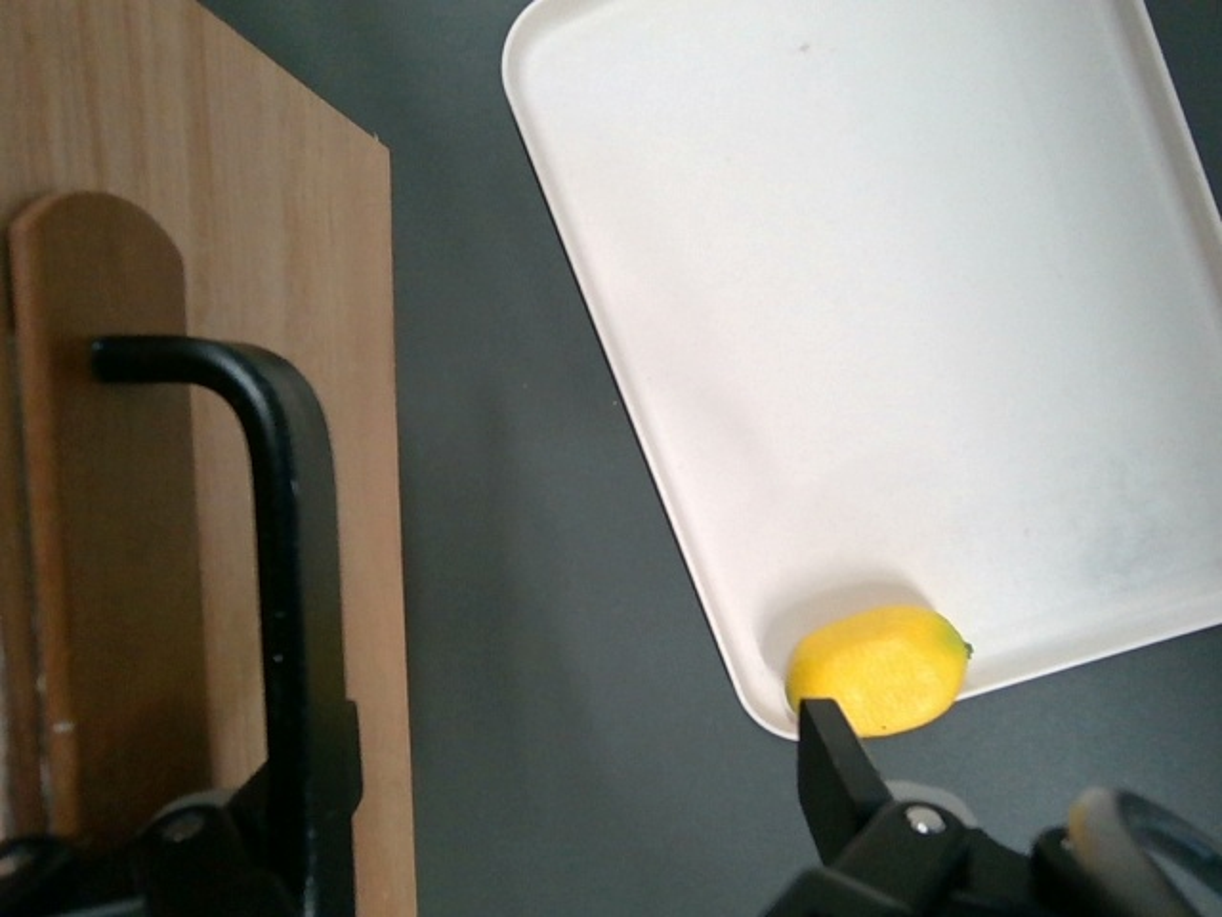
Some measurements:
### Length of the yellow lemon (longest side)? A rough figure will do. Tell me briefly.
Around 83 millimeters, longest side.

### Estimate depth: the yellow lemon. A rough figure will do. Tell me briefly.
320 millimeters or so.

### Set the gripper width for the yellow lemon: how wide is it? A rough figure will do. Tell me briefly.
Approximately 53 millimeters.

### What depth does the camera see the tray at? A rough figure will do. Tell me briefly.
Maybe 342 millimeters.

